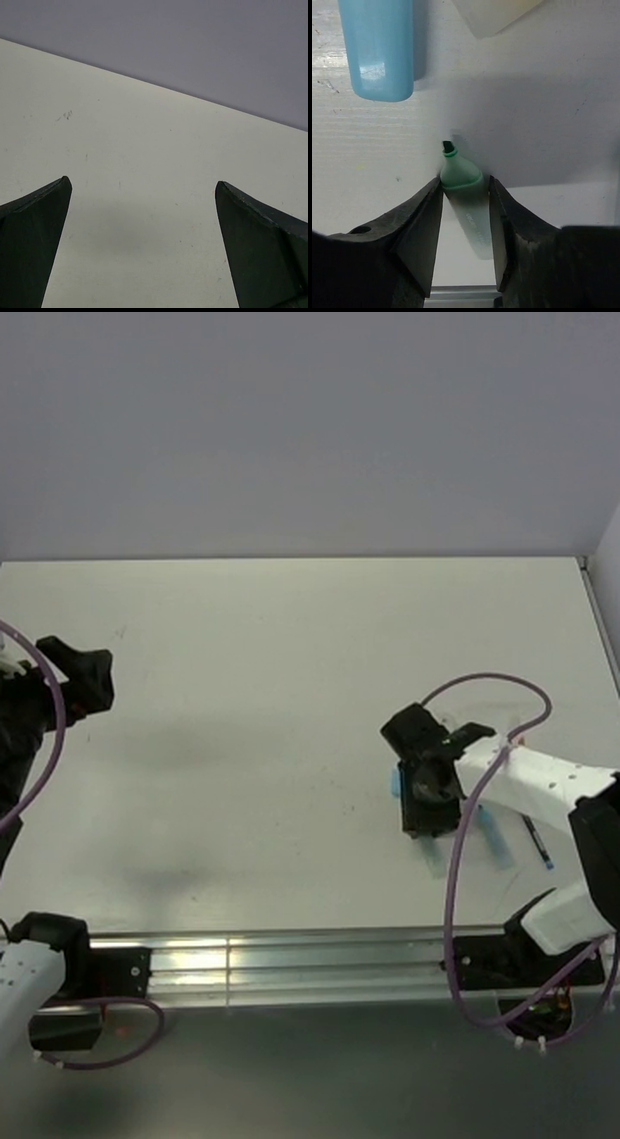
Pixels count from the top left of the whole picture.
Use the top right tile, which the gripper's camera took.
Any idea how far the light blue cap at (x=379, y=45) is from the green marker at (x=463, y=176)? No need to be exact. around 7 centimetres
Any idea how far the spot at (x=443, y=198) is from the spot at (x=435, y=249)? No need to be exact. around 3 centimetres
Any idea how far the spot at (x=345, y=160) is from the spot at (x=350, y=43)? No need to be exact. around 7 centimetres
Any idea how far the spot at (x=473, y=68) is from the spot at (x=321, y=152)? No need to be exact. around 9 centimetres
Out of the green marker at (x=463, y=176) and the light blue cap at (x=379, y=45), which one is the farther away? the green marker
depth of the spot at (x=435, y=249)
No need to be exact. around 12 centimetres
